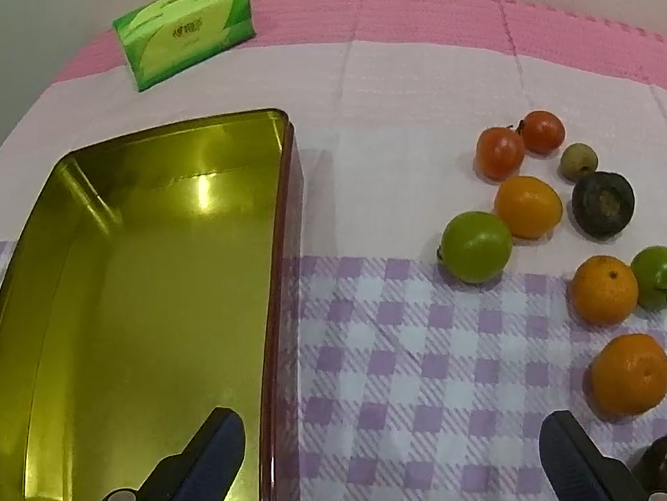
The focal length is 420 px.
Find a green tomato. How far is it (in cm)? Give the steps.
Position in the image: (477, 244)
Opposite edges: (467, 282), (484, 213)
Apparent size = √((484 - 467)² + (282 - 213)²) = 71 px
Real size ≈ 3.6 cm
Distance = focal length · real size / apparent size = 420 · 3.6 / 71 = 21.3 cm
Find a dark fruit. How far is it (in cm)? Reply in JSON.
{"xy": [600, 207], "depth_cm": 22.5}
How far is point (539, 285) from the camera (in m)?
0.221
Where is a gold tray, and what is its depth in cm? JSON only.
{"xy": [145, 306], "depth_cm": 21.5}
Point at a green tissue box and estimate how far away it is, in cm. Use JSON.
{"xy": [202, 20], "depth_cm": 31.2}
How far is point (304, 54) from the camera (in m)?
0.341
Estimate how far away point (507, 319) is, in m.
0.211
